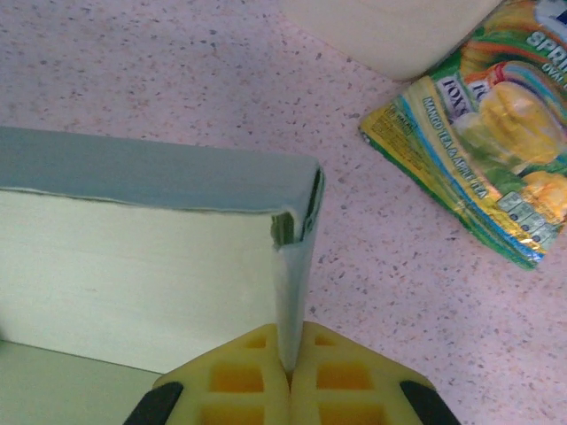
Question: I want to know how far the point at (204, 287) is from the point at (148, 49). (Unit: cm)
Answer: 17.8 cm

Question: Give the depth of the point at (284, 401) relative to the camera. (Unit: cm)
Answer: 5.8 cm

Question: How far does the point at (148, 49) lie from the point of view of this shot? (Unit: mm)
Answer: 225 mm

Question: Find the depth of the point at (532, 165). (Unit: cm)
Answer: 19.1 cm

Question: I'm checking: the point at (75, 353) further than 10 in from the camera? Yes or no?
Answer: no

